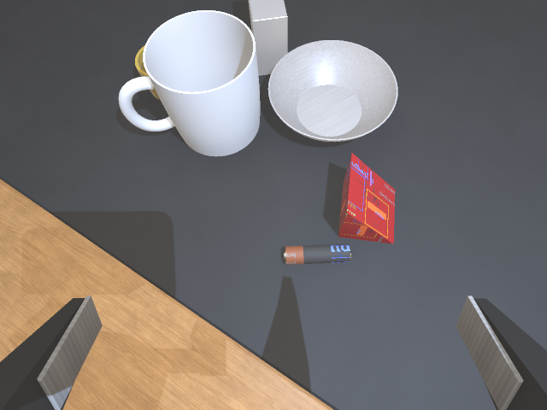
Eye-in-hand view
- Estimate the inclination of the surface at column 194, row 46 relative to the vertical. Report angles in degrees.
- 1 degree
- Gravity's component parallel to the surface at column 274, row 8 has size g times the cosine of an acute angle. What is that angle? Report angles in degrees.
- 90 degrees
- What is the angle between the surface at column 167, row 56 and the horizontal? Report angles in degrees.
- 89 degrees
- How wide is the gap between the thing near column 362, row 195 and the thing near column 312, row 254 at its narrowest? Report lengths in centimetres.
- 0.8 cm
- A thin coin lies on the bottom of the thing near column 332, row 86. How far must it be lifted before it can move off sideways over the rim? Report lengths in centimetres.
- 3.1 cm
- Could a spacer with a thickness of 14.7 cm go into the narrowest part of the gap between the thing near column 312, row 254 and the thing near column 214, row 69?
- No
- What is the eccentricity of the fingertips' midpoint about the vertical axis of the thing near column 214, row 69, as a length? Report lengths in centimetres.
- 21.2 cm
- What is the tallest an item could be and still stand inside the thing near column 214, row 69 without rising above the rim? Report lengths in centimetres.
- 8.6 cm
